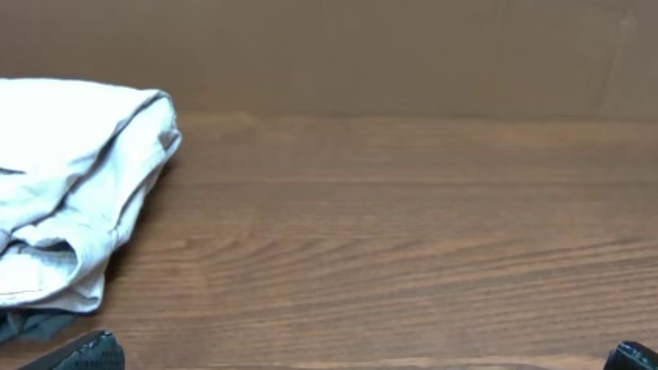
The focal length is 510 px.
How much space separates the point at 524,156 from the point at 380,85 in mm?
187

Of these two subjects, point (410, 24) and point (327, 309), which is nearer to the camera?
point (327, 309)

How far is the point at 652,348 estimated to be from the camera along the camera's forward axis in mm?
306

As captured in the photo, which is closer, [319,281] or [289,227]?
[319,281]

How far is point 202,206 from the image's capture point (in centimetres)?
44.4

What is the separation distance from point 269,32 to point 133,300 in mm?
338

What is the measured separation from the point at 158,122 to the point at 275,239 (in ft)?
0.458

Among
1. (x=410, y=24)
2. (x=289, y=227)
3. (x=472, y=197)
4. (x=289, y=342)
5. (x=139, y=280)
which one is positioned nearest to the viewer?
(x=289, y=342)

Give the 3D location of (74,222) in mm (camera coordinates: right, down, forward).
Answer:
(-157, 23, 326)

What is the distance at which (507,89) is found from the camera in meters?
0.607

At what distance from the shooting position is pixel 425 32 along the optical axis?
0.567 meters

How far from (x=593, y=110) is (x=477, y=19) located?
0.202 metres

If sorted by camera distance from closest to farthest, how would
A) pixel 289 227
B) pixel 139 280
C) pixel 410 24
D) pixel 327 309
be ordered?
pixel 327 309 < pixel 139 280 < pixel 289 227 < pixel 410 24

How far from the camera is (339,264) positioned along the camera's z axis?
0.380 meters

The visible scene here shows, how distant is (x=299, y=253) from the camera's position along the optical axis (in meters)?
0.391

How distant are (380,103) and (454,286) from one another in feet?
1.026

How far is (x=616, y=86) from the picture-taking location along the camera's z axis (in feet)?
1.982

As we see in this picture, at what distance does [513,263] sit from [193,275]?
0.777 ft

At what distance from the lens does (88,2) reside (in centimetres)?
55.2

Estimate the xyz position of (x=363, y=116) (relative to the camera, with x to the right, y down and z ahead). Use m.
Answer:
(0.043, -0.084, 0.617)

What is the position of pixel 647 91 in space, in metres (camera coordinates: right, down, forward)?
(0.402, -0.119, 0.608)

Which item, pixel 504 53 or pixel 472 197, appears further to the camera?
pixel 504 53

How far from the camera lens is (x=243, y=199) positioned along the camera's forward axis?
457 mm
